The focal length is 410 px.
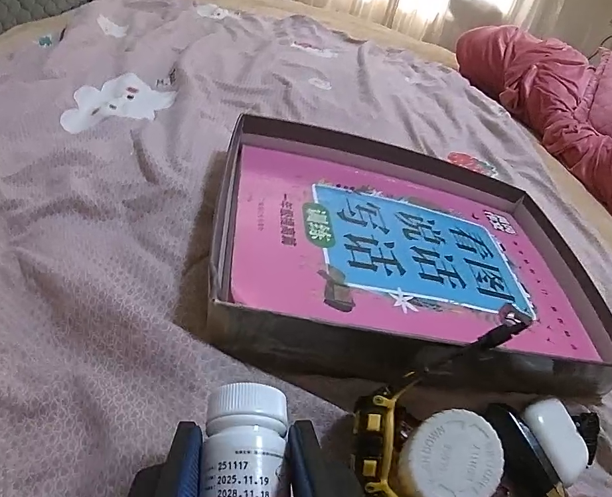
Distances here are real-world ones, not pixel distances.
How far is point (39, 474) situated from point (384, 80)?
717 mm

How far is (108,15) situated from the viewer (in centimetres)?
63.2

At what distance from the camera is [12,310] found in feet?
0.533

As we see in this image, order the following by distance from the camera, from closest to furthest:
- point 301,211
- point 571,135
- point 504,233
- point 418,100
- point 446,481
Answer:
point 446,481, point 301,211, point 504,233, point 418,100, point 571,135

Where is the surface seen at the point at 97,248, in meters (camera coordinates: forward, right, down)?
(0.214, -0.119, -0.004)

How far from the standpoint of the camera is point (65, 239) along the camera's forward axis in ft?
0.702

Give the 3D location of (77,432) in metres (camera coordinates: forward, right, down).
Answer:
(0.132, -0.091, 0.072)

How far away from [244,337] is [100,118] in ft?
0.920

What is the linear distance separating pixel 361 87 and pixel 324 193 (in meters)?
0.355

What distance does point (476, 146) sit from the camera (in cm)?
56.2

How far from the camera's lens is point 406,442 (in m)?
0.166

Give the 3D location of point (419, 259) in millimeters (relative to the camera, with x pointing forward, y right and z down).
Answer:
(279, 80, 6)

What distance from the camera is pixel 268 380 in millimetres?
171

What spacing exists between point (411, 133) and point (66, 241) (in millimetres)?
425

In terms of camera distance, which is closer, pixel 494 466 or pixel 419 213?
pixel 494 466

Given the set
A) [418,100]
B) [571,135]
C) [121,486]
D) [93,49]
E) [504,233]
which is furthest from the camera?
[571,135]

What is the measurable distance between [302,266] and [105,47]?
485mm

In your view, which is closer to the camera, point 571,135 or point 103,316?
point 103,316

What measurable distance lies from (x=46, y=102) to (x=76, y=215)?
19.8 centimetres

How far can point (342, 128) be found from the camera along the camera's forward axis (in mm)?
453

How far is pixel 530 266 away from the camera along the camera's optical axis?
0.332 metres

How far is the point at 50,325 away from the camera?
16.3cm

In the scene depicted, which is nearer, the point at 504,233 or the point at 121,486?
the point at 121,486
